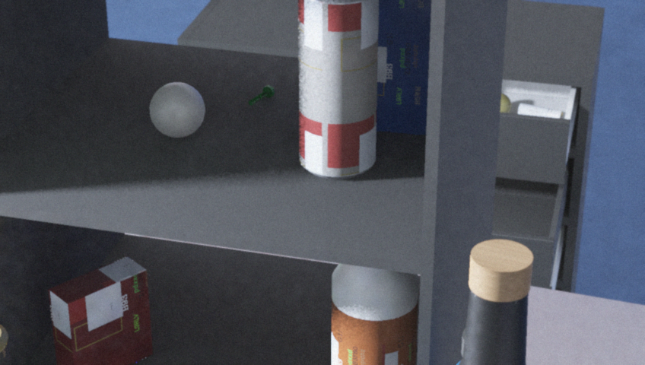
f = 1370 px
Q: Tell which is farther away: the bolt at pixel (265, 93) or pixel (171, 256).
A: pixel (171, 256)
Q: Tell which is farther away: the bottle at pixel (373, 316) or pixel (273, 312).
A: pixel (273, 312)
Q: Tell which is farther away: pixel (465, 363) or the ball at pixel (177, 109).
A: ball at pixel (177, 109)
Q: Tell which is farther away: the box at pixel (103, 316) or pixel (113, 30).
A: pixel (113, 30)
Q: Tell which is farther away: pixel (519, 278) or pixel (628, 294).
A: pixel (628, 294)
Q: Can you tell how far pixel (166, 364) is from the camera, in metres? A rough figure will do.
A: 1.08
